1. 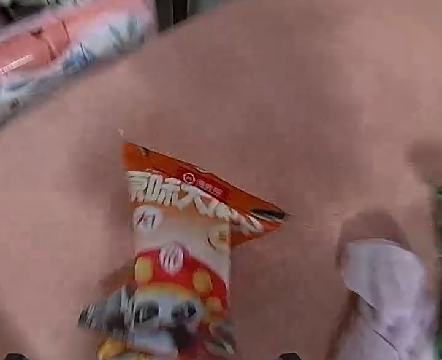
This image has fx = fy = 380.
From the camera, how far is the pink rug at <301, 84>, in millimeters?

215 mm, roughly.

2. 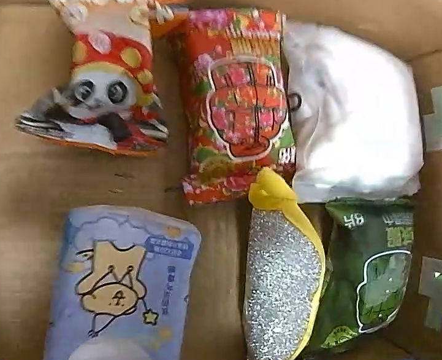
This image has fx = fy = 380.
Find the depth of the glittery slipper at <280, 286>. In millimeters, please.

About 206 mm.

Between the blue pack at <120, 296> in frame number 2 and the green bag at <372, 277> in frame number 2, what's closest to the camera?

It's the blue pack.

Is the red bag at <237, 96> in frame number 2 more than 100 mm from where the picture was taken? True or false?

True

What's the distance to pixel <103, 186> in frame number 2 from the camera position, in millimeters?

Pixel <103, 186> in frame number 2 sits about 206 mm away.

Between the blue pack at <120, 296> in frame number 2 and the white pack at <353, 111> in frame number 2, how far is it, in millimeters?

Roughly 163 mm in a straight line.

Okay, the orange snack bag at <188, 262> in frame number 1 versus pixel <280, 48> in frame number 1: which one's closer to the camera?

The orange snack bag at <188, 262> in frame number 1 sits closer.

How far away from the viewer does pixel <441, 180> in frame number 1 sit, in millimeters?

I'd estimate 215 mm.

